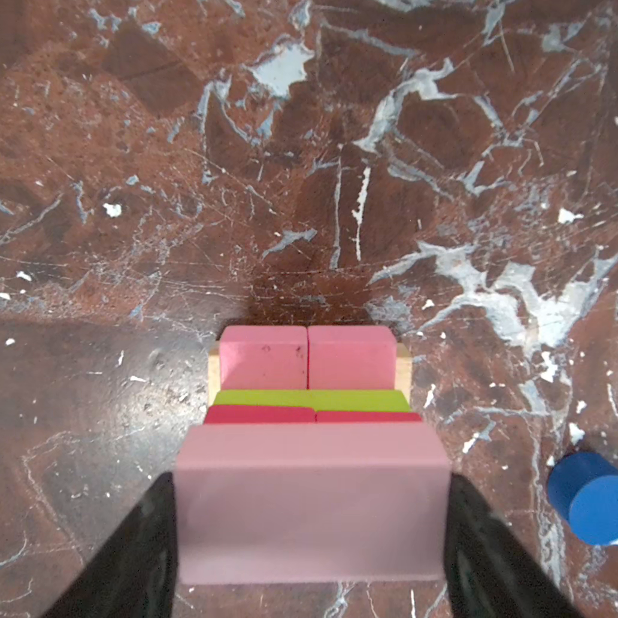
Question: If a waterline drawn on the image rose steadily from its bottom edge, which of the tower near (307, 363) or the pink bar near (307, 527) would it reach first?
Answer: the pink bar

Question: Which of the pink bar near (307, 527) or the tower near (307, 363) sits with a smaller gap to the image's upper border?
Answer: the tower

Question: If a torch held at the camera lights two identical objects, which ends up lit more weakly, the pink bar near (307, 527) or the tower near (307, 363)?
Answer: the tower

